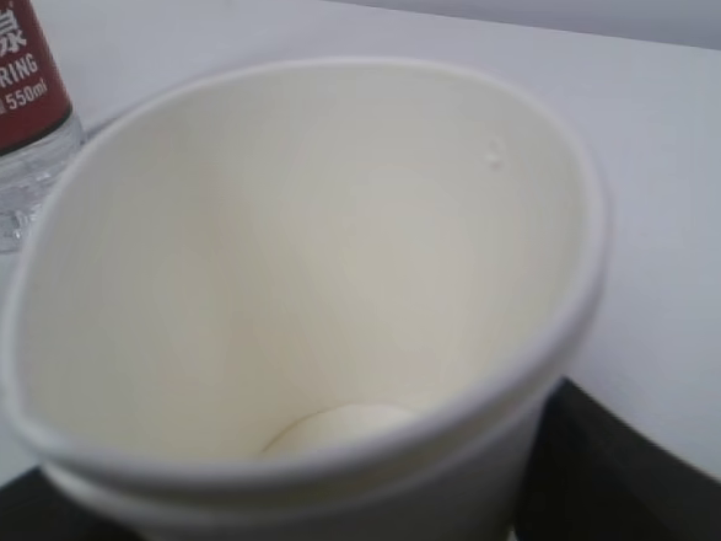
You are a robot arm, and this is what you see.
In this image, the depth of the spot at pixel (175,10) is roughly 43.2 centimeters.
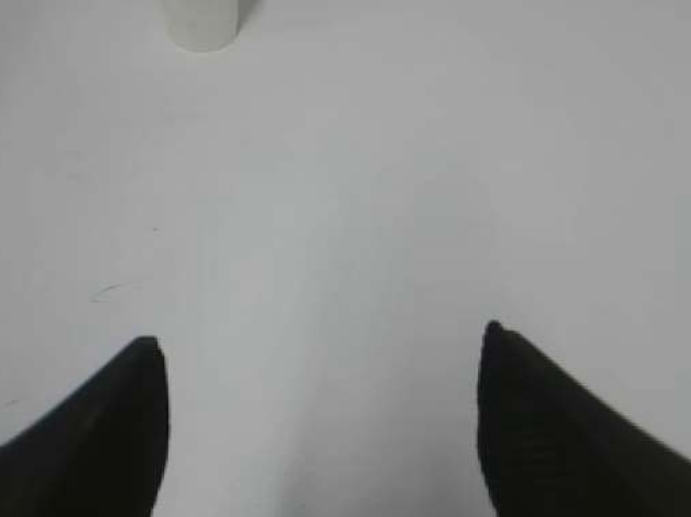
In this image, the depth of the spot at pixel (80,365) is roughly 35.1 centimeters.
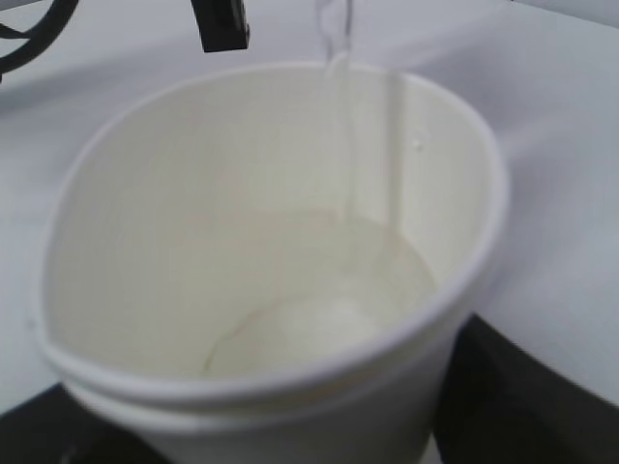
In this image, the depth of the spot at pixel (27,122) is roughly 34.2 centimeters.
